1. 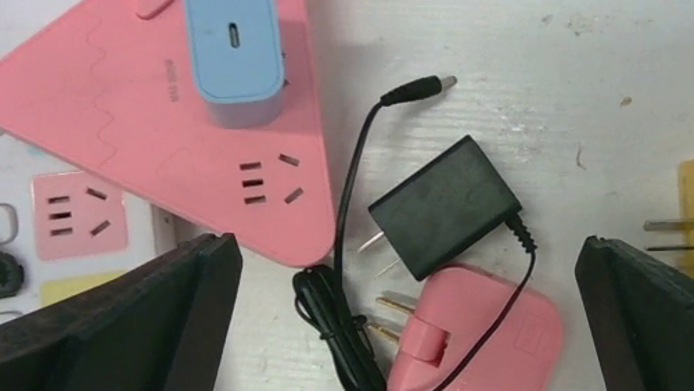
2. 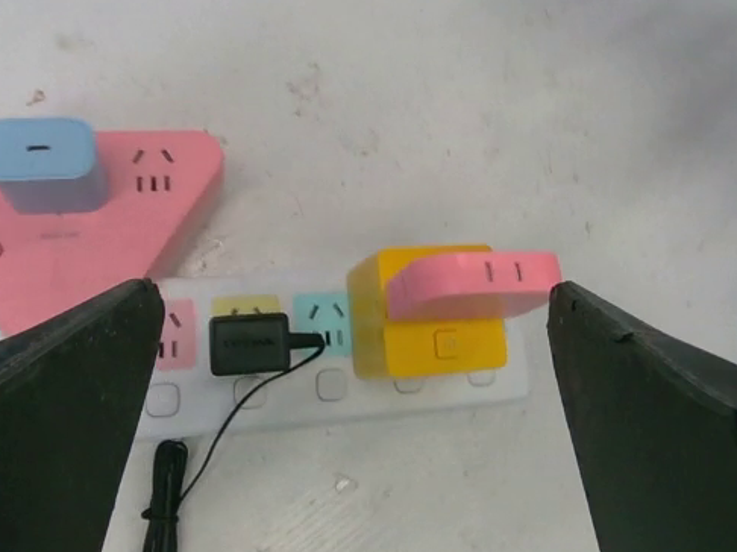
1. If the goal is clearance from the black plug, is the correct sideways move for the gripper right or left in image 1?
left
